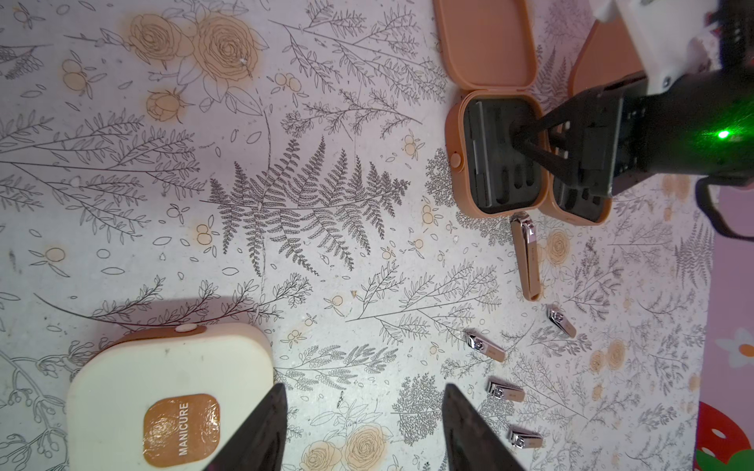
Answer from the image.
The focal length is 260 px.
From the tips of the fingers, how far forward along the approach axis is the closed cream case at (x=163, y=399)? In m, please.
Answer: 0.036
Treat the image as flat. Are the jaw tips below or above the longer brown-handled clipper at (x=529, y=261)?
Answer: below
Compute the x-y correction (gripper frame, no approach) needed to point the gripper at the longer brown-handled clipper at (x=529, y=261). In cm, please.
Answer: right 16.3 / down 4.9
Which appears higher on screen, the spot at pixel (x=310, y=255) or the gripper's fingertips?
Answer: the spot at pixel (x=310, y=255)
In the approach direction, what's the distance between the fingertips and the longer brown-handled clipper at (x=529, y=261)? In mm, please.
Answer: 168
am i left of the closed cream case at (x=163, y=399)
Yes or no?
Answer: no
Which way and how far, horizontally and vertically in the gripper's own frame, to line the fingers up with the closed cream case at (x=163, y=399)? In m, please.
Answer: left 0.119 / down 0.057
